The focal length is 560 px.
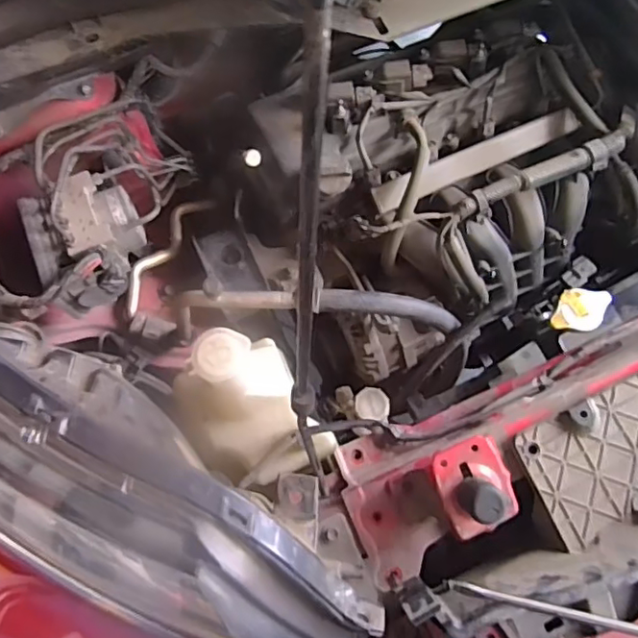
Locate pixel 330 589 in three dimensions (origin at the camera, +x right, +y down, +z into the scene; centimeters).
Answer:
(0.7, 19.4, 43.8)

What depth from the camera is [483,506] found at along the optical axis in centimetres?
44.3

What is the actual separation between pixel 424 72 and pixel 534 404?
16.93 inches

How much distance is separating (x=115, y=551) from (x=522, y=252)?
561 mm

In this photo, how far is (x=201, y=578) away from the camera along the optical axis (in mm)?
413

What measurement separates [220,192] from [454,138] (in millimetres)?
339

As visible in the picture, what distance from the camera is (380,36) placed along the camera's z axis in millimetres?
490

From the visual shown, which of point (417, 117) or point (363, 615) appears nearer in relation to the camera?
point (363, 615)

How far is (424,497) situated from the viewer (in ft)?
1.677

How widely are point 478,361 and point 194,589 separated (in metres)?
0.531

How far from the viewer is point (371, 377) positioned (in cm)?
74.1

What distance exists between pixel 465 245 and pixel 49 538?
19.95 inches

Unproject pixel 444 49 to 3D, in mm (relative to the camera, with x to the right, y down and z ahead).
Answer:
(163, -352, 699)

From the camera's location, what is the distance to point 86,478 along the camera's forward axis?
39.7 cm

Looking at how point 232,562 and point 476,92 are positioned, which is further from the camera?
point 476,92

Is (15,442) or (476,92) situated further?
(476,92)

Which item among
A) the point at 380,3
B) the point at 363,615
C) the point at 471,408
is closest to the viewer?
the point at 363,615

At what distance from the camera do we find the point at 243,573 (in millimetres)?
420

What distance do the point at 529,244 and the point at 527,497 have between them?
0.324m

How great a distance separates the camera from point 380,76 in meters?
0.701

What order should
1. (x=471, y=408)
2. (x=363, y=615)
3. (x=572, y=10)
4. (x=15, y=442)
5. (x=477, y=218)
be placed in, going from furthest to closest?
1. (x=572, y=10)
2. (x=477, y=218)
3. (x=471, y=408)
4. (x=363, y=615)
5. (x=15, y=442)

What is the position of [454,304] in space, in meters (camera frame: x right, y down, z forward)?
(0.168, -0.022, 0.706)

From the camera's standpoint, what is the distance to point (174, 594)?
418 mm
